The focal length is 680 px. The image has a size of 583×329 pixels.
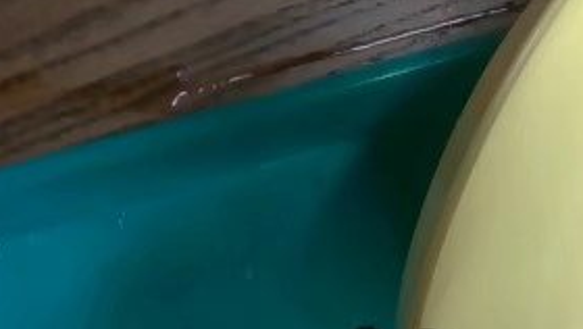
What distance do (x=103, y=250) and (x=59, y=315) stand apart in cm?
1.9

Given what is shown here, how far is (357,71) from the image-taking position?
0.179 metres

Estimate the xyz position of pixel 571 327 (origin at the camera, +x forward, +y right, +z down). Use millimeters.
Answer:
(106, 45, 27)

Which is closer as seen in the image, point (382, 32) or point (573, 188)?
point (573, 188)

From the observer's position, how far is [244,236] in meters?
0.180

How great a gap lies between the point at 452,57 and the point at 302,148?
46mm

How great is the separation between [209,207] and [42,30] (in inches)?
2.48

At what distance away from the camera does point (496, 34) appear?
17.7 cm

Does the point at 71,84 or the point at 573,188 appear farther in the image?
the point at 71,84

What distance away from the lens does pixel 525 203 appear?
0.326 feet

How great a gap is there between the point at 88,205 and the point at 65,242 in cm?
1.1

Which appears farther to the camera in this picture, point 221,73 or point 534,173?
point 221,73

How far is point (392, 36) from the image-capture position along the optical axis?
0.589ft

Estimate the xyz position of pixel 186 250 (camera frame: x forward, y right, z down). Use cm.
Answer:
(18.1, -2.6, 2.2)

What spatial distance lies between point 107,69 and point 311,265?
0.073 m

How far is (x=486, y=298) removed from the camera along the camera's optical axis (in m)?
0.100

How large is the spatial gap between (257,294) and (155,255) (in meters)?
0.028

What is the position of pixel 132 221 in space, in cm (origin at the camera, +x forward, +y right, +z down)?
(18.1, -3.9, 1.4)

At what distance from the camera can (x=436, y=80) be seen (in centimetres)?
17.3

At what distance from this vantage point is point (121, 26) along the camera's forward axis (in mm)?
183

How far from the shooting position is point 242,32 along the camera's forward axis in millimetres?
182
